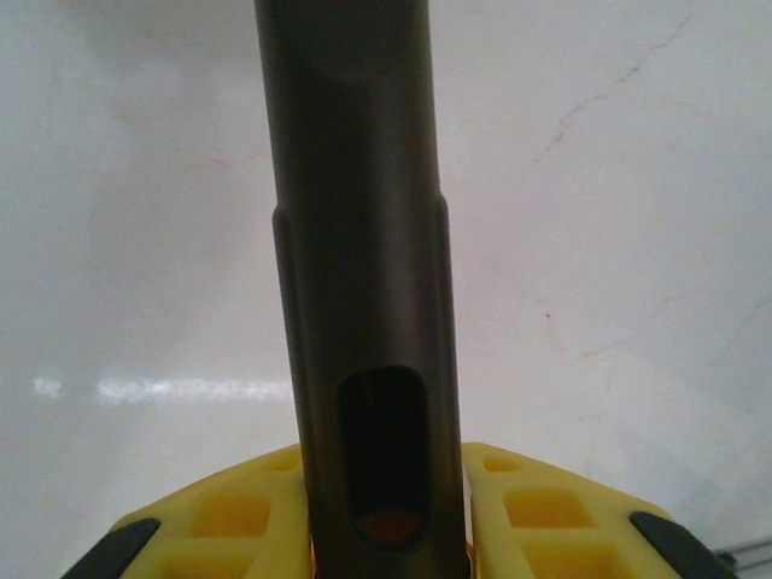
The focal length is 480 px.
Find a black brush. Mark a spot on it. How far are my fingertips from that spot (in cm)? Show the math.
Where the fingertips would meet: pixel (394, 465), depth ~ 9.4 cm
Black brush: pixel (363, 240), depth ~ 6.3 cm
Forward = object depth - fingertip depth = 6.3 - 9.4 = -3.1 cm
Right of the fingertips ~ -0.5 cm
Down from the fingertips ~ -4.1 cm
Total distance = sqrt(forward**2 + right**2 + down**2) = sqrt((-3.1)**2 + (-0.5)**2 + (-4.1)**2) = 5.2 cm
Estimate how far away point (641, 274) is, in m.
0.323
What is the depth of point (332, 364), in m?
0.067
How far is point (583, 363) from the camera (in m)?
0.327
